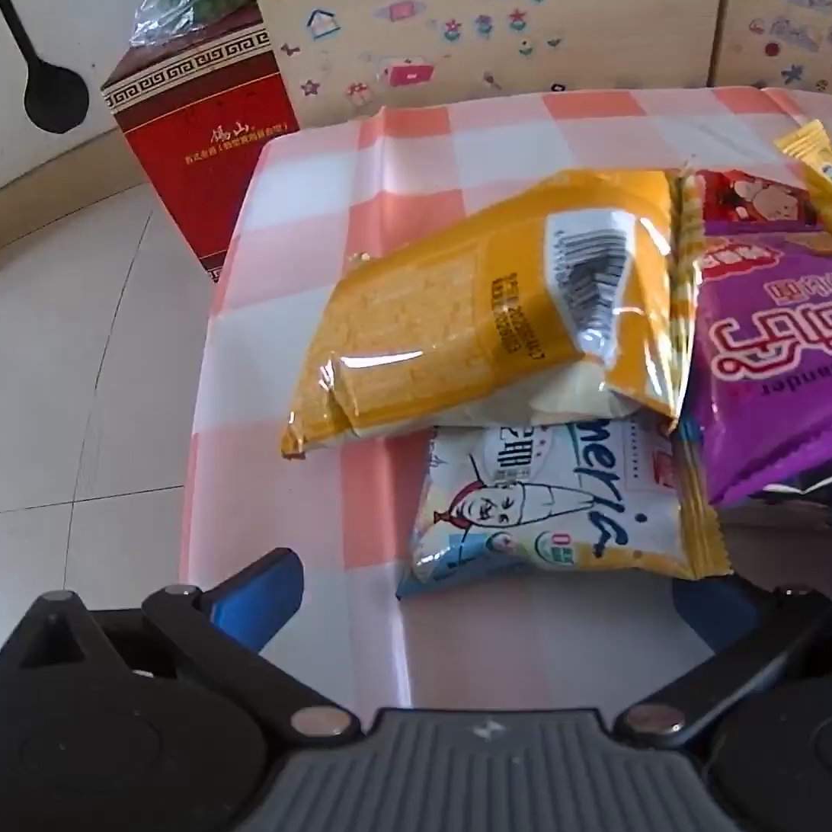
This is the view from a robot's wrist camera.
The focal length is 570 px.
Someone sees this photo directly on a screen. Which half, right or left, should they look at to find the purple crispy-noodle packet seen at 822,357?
right
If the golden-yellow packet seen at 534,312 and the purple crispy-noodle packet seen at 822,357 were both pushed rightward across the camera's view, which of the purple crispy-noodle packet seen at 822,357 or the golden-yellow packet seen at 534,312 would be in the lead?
the purple crispy-noodle packet
